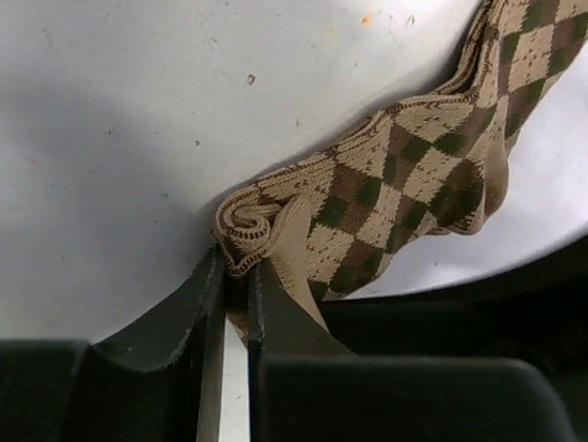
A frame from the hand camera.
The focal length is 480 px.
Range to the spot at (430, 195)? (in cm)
20.3 cm
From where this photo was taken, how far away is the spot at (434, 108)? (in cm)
17.4 cm
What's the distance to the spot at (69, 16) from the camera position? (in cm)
9.5 cm
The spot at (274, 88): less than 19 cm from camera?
yep
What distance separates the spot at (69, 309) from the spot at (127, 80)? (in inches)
2.6 in
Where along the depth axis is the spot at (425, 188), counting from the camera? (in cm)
19.9 cm
